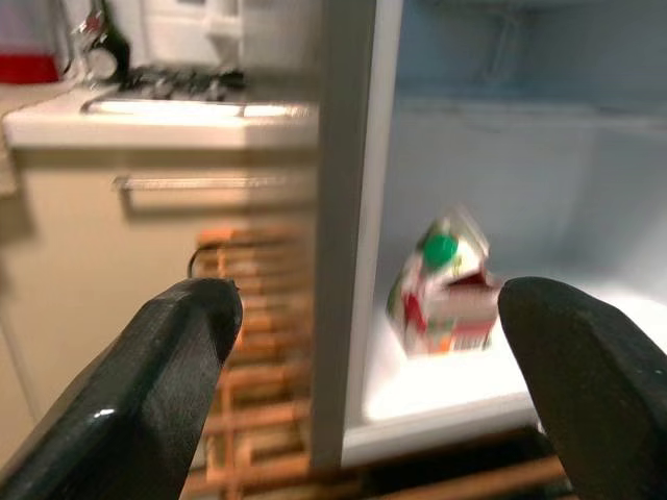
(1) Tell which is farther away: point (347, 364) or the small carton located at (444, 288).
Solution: small carton located at (444, 288)
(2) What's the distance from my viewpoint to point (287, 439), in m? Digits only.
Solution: 0.320
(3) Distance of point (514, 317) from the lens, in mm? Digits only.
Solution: 96
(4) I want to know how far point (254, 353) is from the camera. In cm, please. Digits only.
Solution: 40.4
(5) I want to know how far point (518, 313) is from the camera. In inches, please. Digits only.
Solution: 3.7
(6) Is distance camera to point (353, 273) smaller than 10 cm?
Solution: No.
